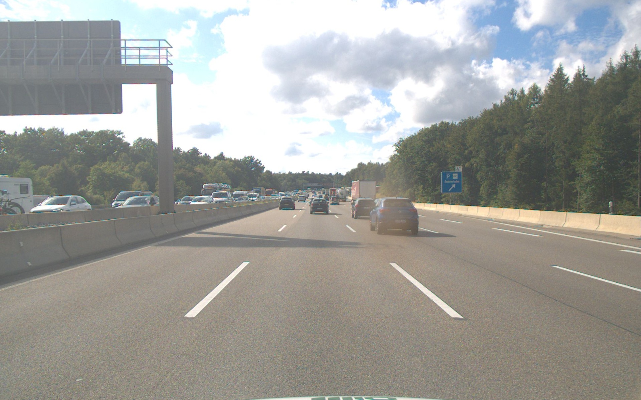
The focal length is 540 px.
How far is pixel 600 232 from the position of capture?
23506 mm

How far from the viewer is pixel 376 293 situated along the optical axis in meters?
8.91

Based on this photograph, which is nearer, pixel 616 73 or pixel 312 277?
pixel 312 277

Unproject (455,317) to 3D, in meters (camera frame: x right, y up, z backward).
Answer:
(1.68, -1.49, -6.96)

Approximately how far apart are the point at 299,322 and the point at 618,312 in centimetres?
440

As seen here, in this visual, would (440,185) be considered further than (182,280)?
Yes

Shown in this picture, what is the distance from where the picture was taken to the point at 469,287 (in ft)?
31.1

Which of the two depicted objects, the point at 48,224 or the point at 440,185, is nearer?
the point at 48,224

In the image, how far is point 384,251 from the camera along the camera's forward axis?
51.6 ft

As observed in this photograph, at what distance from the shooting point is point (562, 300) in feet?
26.8

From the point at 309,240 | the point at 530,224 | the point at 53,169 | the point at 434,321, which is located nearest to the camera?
the point at 434,321

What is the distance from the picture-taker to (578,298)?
27.6 ft

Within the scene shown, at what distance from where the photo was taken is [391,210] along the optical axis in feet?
70.8

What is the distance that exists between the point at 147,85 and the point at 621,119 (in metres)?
67.0

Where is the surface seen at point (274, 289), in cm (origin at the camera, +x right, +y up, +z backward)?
(-87, -151, -918)

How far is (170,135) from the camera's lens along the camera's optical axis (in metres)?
25.2

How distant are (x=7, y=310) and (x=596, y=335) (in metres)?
7.55

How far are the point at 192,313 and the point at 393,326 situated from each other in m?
2.66

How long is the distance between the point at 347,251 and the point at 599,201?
69322 mm

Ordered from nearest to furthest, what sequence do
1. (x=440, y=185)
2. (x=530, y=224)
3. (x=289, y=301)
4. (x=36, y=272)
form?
(x=289, y=301), (x=36, y=272), (x=530, y=224), (x=440, y=185)

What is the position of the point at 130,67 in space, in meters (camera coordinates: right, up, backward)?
(-8.90, 5.62, -24.56)

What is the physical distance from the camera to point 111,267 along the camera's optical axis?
39.3 ft

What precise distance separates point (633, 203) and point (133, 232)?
5899 cm
